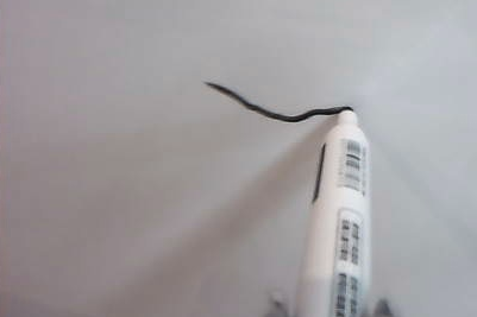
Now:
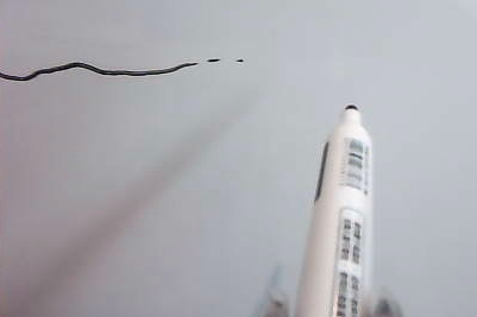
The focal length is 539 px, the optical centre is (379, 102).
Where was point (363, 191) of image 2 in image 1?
moved
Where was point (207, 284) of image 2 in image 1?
out of view
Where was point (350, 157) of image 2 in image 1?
moved
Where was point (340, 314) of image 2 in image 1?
moved
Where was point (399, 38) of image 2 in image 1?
out of view
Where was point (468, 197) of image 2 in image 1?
out of view
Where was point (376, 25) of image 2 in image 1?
out of view
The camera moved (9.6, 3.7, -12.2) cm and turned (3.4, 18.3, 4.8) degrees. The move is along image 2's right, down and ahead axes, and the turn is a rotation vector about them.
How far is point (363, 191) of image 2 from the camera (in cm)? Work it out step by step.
Same point in image 1: it moved, so can't triangulate
Estimated depth ≈ 13.0 cm
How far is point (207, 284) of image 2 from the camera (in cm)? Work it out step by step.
Same point in image 1: out of view, so can't triangulate
Estimated depth ≈ 36.2 cm
